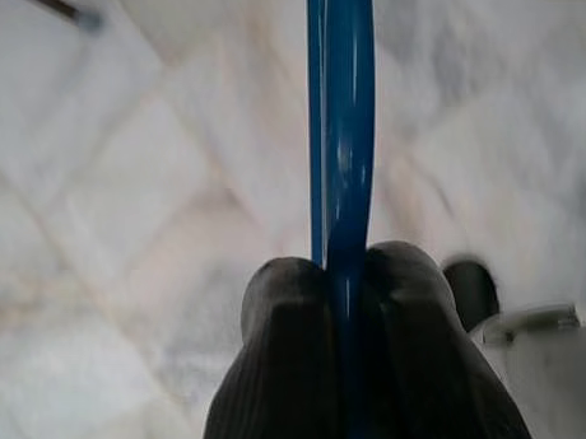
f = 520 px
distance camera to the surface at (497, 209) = 23.3 in
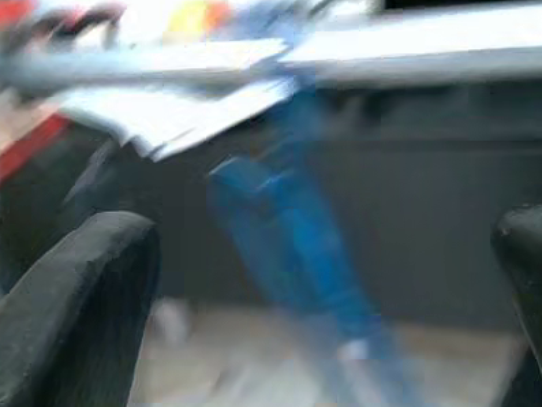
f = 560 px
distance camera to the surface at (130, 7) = 43.4 in
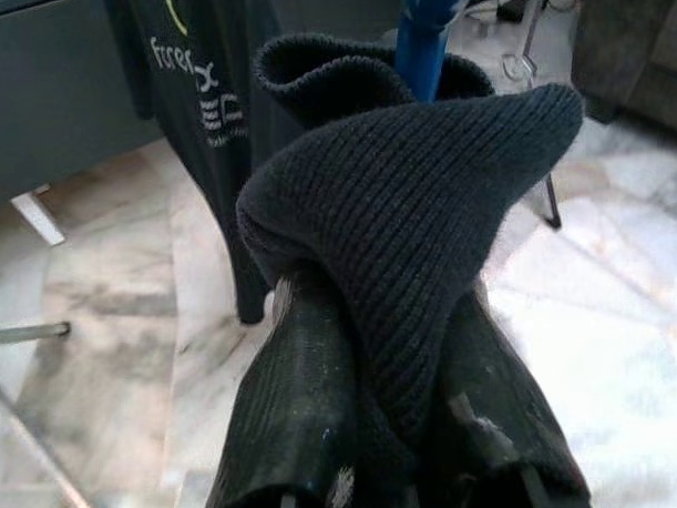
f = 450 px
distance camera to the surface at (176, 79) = 21.3 in
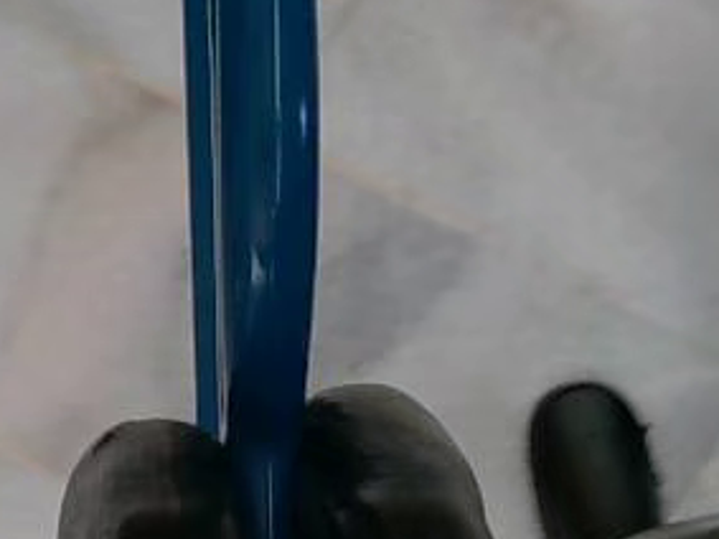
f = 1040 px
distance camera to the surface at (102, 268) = 25.0 in
